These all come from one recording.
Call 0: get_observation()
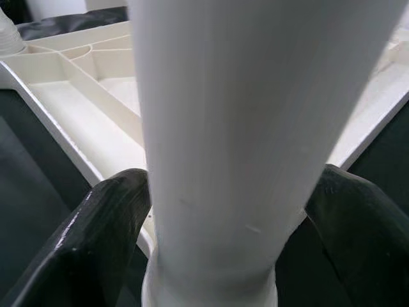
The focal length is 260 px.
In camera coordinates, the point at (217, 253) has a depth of 6.3 cm.
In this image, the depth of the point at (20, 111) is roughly 22.4 cm.
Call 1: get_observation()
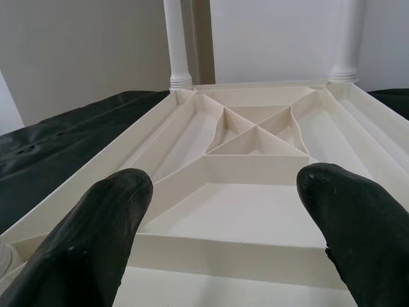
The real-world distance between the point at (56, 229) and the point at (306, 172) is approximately 8.1 cm.
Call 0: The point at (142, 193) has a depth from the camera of 7.9 cm.
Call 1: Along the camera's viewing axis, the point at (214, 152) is 24.7 cm out.
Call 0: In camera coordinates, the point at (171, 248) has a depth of 7.0 cm.
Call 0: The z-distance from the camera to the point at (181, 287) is 7.4 cm.
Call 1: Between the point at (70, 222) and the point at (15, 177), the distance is 31.9 cm.
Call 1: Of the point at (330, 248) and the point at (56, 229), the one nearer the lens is the point at (56, 229).
